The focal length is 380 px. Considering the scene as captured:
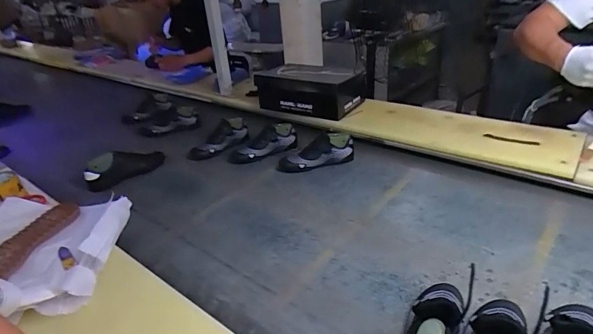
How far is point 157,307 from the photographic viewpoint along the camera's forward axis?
62.5cm

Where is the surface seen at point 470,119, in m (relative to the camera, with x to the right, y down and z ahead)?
(0.571, -0.157, 1.253)

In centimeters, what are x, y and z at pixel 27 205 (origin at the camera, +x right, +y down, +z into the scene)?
(-65.7, 9.4, 93.2)

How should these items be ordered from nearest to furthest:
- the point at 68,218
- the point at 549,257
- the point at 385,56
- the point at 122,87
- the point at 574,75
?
1. the point at 549,257
2. the point at 68,218
3. the point at 574,75
4. the point at 385,56
5. the point at 122,87

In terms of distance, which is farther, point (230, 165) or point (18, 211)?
point (230, 165)

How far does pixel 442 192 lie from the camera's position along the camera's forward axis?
100.0 centimetres

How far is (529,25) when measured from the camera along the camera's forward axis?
1273 millimetres

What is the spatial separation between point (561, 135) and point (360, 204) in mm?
692

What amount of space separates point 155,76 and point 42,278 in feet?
5.359

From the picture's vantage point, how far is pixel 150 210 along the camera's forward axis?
1015 millimetres

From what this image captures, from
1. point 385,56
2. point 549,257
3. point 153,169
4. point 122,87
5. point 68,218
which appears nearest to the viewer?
point 549,257

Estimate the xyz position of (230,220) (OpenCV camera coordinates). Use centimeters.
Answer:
(-16.1, 13.1, 92.7)

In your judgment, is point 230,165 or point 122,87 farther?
point 122,87

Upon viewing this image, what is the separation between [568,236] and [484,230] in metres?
0.164

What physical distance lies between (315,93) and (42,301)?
0.957 m

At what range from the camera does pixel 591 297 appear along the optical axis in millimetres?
671

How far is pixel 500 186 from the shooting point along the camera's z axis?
39.88 inches

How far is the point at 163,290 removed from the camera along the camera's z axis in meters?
0.663

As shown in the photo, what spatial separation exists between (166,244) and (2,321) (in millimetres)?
517

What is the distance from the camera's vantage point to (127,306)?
2.086 feet

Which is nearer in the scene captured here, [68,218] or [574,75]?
[68,218]

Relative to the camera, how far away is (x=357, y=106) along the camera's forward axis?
140.3 cm

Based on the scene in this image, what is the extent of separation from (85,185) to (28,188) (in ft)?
0.484
